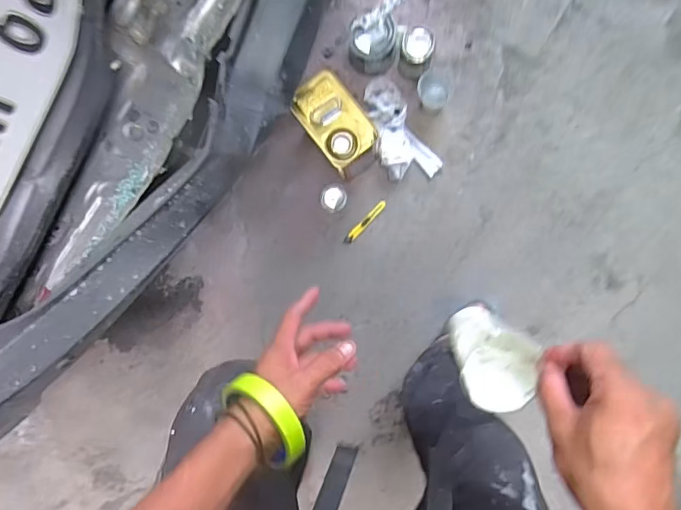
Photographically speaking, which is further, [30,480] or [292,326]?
[30,480]

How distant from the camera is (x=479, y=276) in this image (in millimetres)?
1089

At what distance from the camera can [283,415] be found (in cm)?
40.8

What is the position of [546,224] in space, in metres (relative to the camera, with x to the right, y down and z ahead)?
(0.453, -0.068, 1.074)

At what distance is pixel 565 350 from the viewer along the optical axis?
39.7cm

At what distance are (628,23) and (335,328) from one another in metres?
0.913

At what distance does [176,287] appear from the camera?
1.128 metres

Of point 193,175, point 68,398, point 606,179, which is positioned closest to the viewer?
point 193,175

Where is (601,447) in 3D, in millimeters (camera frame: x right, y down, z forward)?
(178, 132, 332)

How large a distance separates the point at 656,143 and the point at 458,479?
843 millimetres

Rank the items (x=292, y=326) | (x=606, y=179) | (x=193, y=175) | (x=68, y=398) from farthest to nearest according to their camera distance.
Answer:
(x=68, y=398) → (x=606, y=179) → (x=193, y=175) → (x=292, y=326)

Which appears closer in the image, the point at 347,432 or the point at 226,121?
the point at 226,121

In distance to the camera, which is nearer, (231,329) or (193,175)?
(193,175)

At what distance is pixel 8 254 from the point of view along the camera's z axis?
0.592 metres

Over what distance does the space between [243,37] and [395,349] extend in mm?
741

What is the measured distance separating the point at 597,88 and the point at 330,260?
0.670 meters

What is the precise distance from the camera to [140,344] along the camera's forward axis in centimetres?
115.0

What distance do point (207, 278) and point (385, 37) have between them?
64.1cm

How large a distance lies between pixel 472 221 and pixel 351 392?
0.474 meters

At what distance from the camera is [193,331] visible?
3.731 ft

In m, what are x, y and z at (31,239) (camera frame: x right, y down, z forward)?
(-0.386, -0.020, 0.609)

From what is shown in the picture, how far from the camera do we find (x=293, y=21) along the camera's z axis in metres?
0.624

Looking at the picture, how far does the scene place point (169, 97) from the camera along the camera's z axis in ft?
2.243
